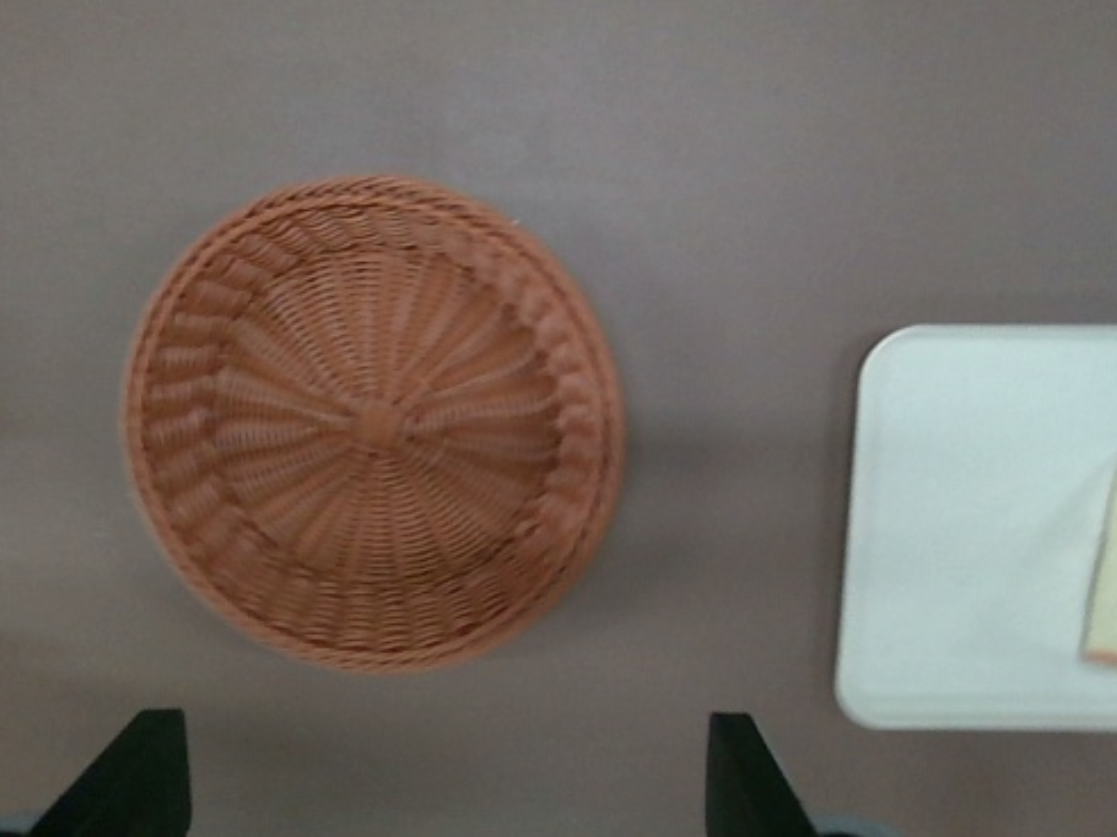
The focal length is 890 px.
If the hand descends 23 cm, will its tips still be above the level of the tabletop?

yes

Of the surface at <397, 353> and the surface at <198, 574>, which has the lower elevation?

surface at <397, 353>

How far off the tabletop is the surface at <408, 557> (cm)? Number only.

1.5

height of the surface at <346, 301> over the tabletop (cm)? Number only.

1.6

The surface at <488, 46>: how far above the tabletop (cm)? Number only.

0.0

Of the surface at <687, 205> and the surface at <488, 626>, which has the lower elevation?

surface at <687, 205>

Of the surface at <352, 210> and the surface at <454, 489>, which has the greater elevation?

surface at <352, 210>

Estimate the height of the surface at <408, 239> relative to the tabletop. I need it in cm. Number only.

2.4

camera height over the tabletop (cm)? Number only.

55.5

